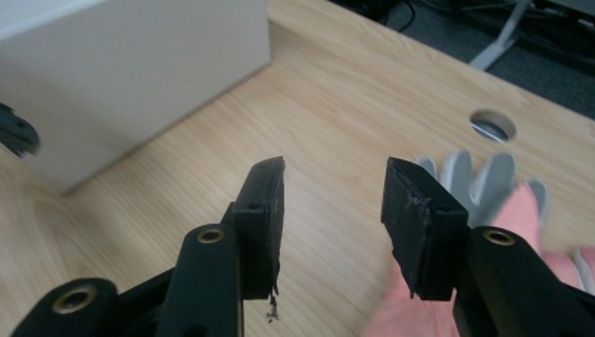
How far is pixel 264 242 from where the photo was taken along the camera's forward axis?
0.076 m

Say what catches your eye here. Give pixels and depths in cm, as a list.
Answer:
- glove (498, 215): 23.1 cm

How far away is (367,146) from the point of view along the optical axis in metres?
0.336

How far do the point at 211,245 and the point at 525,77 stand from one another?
63.73 inches

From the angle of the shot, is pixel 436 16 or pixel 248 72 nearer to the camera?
pixel 248 72

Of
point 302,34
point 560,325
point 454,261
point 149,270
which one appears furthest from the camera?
point 302,34

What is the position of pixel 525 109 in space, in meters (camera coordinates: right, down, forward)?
(0.268, -0.069, 0.369)

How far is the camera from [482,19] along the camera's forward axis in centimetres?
158.5

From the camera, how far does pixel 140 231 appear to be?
10.99 inches

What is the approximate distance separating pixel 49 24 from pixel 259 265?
0.251m

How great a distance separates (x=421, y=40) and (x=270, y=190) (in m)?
1.640

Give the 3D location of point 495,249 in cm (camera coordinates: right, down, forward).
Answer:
(4.0, 1.6, 6.3)

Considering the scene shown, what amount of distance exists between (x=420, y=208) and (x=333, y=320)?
7.54 inches

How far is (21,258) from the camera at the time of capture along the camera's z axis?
0.265 m

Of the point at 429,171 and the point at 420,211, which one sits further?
the point at 429,171

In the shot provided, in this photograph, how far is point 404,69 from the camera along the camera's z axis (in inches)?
16.20

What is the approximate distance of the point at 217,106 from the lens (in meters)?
0.371

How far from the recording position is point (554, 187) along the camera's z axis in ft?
0.996
